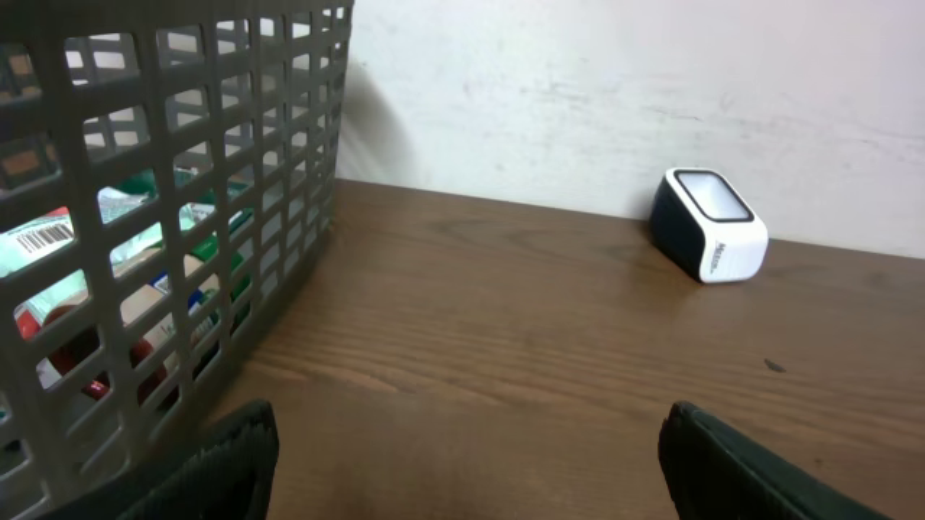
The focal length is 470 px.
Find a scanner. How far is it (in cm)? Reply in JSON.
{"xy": [710, 226], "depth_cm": 47.5}
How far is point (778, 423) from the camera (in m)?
0.337
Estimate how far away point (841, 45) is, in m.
0.508
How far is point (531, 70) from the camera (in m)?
0.535
